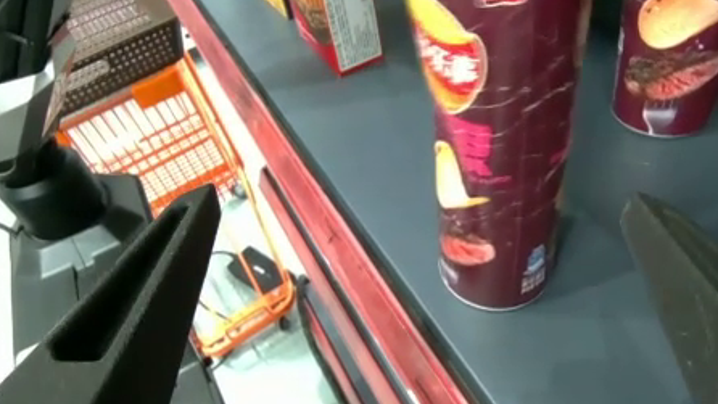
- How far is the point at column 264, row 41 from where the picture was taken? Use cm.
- Around 58.1 cm.
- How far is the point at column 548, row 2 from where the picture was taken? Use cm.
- Around 16.6 cm.
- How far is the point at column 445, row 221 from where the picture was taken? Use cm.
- Around 26.9 cm.
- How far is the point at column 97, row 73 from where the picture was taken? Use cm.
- Around 77.1 cm.
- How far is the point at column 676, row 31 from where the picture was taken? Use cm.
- Around 30.2 cm.
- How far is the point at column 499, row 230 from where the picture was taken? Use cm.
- Around 24.2 cm.
